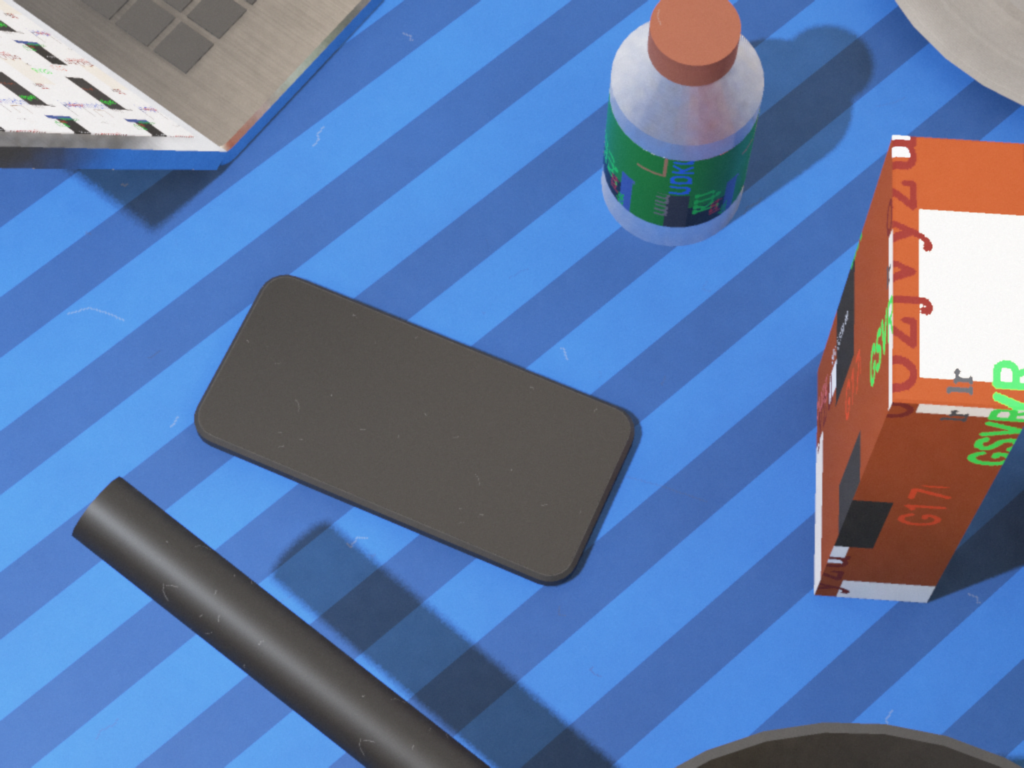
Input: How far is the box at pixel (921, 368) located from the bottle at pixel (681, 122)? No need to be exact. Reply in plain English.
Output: The real-world distance between the box at pixel (921, 368) and the bottle at pixel (681, 122) is approximately 17 centimeters.
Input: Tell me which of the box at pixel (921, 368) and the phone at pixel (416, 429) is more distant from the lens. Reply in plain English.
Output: Measured from the camera, the farther of the box at pixel (921, 368) and the phone at pixel (416, 429) is the phone.
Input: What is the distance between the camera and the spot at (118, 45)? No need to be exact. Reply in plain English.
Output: In camera coordinates, the spot at (118, 45) has a depth of 86 centimeters.
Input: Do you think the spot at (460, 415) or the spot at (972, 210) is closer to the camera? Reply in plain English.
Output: Measured from the camera, the closer of the spot at (460, 415) and the spot at (972, 210) is the spot at (972, 210).
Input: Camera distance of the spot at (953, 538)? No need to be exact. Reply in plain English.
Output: The spot at (953, 538) appears at a camera distance of 73 centimeters.
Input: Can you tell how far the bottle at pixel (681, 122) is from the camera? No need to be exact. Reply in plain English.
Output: Looking through the camera, the bottle at pixel (681, 122) is about 77 centimeters away.
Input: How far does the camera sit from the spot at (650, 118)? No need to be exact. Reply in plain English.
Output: Judging by eye, the spot at (650, 118) is 77 centimeters from the camera.
